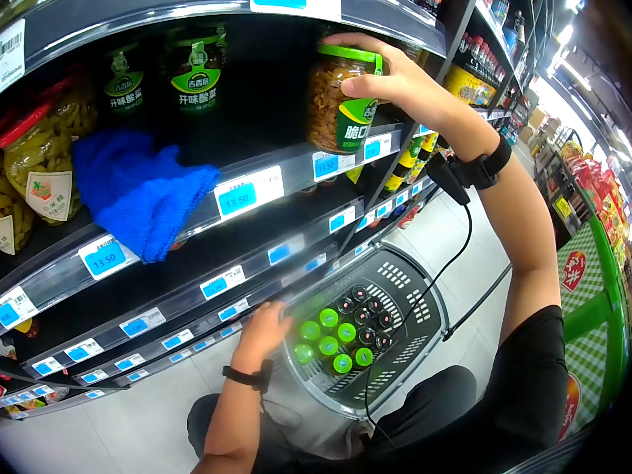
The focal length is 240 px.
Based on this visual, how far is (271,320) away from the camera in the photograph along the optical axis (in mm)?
436

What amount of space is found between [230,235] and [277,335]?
209 millimetres

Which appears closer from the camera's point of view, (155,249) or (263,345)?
(155,249)

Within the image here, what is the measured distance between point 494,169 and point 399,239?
1168 mm

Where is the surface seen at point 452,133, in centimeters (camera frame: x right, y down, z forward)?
(14.4, -10.3, 20.3)

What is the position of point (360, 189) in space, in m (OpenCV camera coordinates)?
(0.108, -0.112, 0.566)

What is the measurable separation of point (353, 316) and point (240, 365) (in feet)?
1.768

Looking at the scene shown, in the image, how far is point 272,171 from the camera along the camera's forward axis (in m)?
0.257

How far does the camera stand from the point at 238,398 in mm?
315

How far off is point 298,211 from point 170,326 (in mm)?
383

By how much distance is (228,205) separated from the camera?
9.29 inches

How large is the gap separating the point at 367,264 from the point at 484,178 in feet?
2.048

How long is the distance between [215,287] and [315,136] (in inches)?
11.42

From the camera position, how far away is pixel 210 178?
19.2 centimetres

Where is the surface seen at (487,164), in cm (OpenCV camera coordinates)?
(18.6, -7.4, 20.3)

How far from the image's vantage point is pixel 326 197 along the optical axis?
53.3 cm

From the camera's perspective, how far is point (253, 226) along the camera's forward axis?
44.9 centimetres

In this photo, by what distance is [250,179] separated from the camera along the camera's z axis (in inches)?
9.57

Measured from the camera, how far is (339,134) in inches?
9.04
